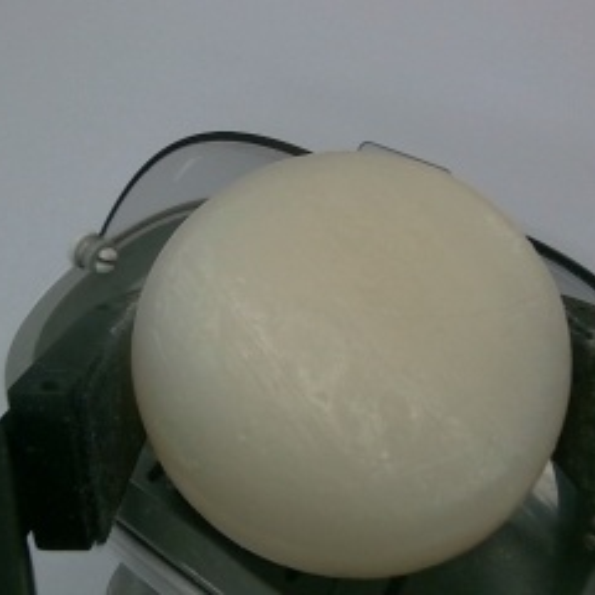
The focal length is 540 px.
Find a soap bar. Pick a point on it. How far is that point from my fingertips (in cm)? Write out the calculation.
Where the fingertips would meet: pixel (336, 328), depth ≈ 11.2 cm
Soap bar: pixel (350, 355), depth ≈ 7.0 cm
Ahead = object depth - fingertip depth = 7.0 - 11.2 = -4.2 cm
Right of the fingertips ≈ -0.1 cm
Down from the fingertips ≈ 0.1 cm
Straight-line distance = √(ahead² + right² + down²) = √((-4.2)² + (-0.1)² + 0.1²) = 4.2 cm
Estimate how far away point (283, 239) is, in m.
0.077
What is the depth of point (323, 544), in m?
0.066
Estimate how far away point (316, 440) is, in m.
0.067
